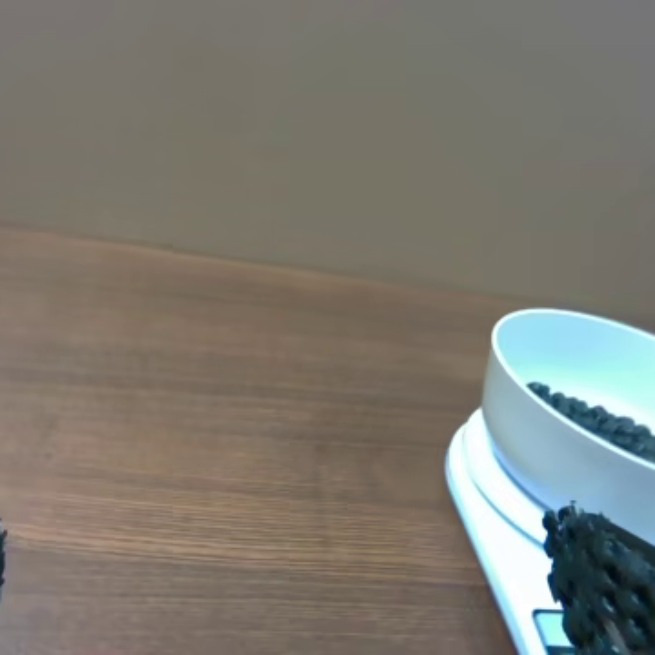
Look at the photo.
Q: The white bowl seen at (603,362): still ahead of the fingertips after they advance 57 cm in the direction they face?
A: no
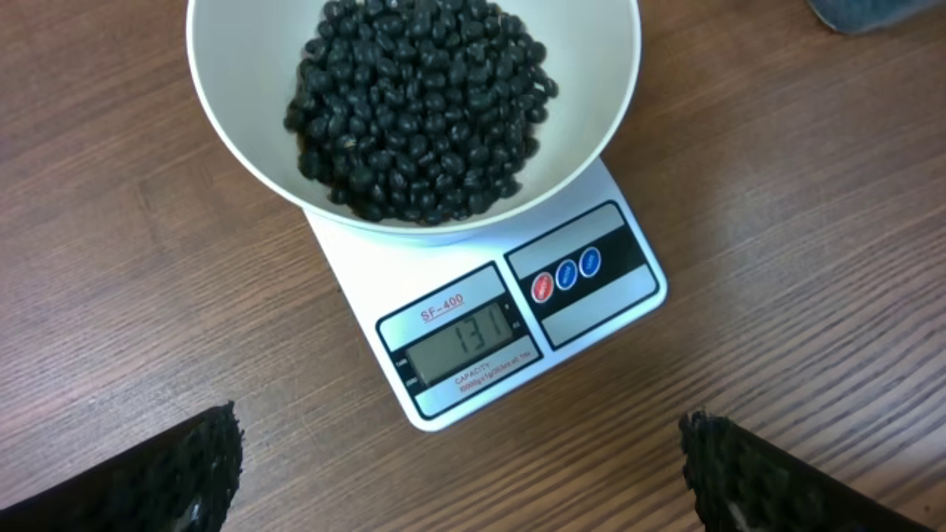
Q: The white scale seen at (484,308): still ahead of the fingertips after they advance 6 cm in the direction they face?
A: yes
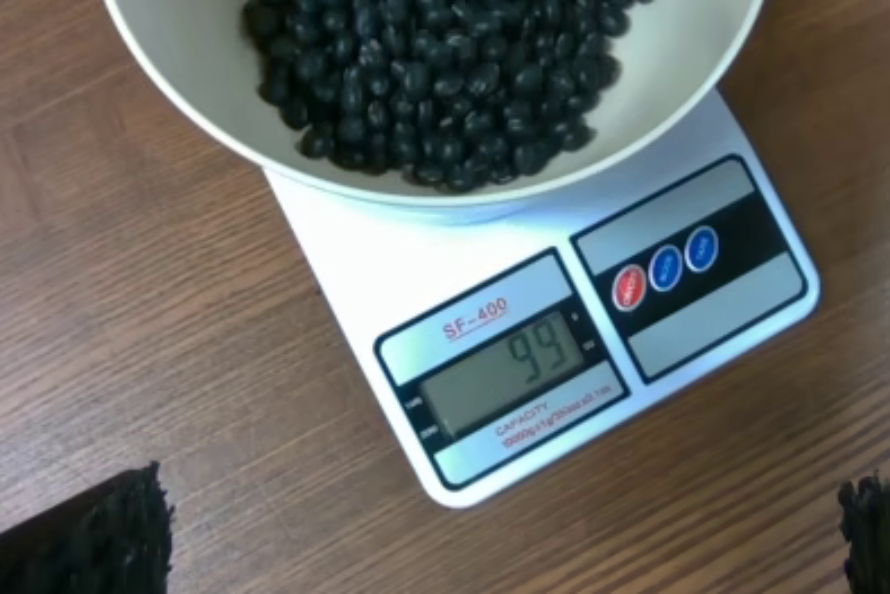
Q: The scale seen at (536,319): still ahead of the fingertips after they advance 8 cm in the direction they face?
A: yes
